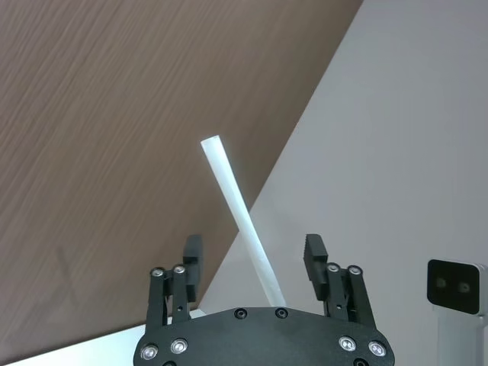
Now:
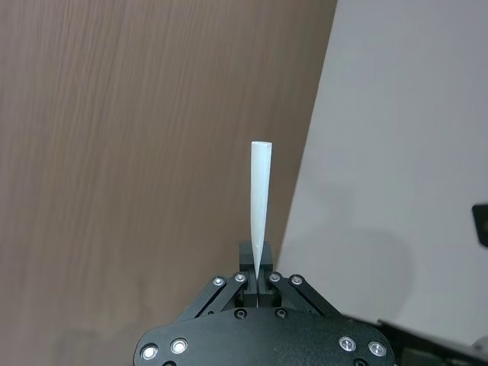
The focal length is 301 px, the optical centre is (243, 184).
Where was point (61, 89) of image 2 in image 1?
[49, 11]
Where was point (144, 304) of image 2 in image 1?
[60, 285]
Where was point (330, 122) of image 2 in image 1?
[301, 154]
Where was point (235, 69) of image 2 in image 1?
[233, 70]
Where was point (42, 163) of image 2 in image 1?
out of view
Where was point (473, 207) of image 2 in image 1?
[429, 262]
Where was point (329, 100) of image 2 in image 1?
[306, 134]
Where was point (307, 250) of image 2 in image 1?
[245, 272]
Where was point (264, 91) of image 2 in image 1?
[253, 103]
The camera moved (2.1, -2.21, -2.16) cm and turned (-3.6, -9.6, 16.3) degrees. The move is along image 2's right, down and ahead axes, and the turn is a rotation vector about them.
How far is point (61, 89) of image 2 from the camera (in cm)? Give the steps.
In image 1: (49, 11)
Lens distortion: small
Without the rotation = (49, 11) rotated by (3.6, 9.6, -16.3) degrees = (70, 55)
Disparity in y = 55 - 89 = -34 px
Pixels from centre = 55 - 184 = -129 px
Depth = (focal length · move down - pixels from centre · move ahead) / disparity = (301 · (-2.21) - (-129) · (-2.16)) / (-34) = (-665.21 - 278.64) / (-34) = -943.85 / (-34) = 27.8 cm
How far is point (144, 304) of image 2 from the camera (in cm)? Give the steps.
In image 1: (60, 285)
Lens distortion: small
Without the rotation = (60, 285) rotated by (3.6, 9.6, -16.3) degrees = (154, 294)
Disparity in x = 154 - 144 = 10 px
Pixels from centre = 154 - 243 = -89 px
Depth = (focal length · move right - pixels from centre · move ahead) / disparity = (301 · 2.1 - (-89) · (-2.16)) / 10 = (632.1 - 192.24) / 10 = 439.86 / 10 = 44.0 cm
